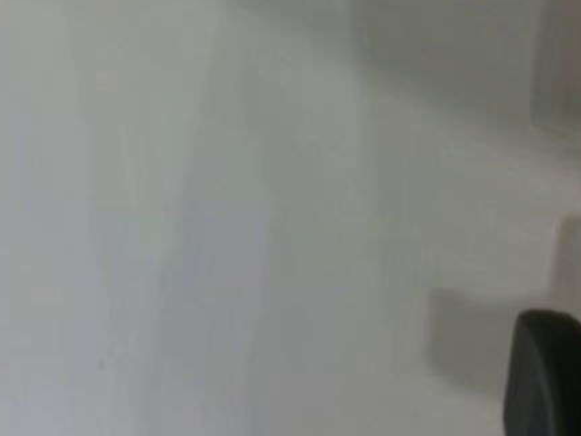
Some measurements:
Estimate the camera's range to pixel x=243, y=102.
I'd say 22.7 cm.

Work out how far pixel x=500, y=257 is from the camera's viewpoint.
20.1 cm.

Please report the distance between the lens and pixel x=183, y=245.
Depth: 24.6 cm.

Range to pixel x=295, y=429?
It's about 24.0 cm away.

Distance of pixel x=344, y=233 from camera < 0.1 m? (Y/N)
N

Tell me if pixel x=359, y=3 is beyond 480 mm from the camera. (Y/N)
N

